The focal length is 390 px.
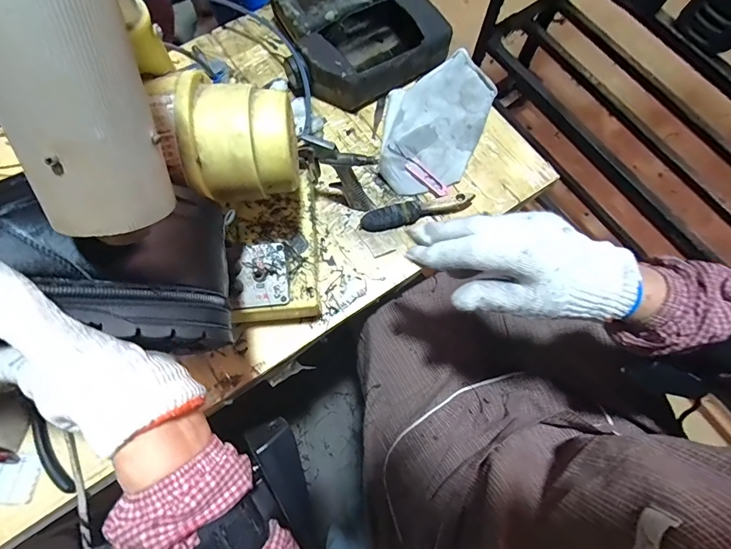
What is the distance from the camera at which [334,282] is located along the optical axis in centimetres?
48.9

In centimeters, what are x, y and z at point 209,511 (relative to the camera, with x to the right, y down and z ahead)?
(-8.7, 13.3, 21.7)

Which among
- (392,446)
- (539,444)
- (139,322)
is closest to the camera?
(139,322)

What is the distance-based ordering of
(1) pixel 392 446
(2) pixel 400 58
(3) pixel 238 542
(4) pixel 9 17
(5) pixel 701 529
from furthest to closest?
(2) pixel 400 58
(1) pixel 392 446
(3) pixel 238 542
(5) pixel 701 529
(4) pixel 9 17

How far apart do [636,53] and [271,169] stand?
0.860 metres

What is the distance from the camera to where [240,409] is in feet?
2.910

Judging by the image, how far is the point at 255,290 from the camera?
41.6 cm

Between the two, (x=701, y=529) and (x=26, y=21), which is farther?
(x=701, y=529)

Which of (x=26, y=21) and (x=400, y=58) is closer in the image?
(x=26, y=21)

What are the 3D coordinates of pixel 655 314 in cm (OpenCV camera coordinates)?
(21.8, 3.0, 29.3)

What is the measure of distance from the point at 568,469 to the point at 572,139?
1016 millimetres

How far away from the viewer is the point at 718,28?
20.11 inches

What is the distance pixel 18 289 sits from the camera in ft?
0.653

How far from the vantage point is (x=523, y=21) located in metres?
0.852

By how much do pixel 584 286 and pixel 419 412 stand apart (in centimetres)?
24.9

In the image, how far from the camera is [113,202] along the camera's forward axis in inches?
7.84

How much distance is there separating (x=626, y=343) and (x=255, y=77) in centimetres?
58.8

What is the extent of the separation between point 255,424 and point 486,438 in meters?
0.611

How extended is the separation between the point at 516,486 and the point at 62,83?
1.252ft

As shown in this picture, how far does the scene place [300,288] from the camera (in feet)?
1.399

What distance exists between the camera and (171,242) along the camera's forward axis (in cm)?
29.8

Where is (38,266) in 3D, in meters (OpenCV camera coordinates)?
(-0.191, -0.005, 0.227)
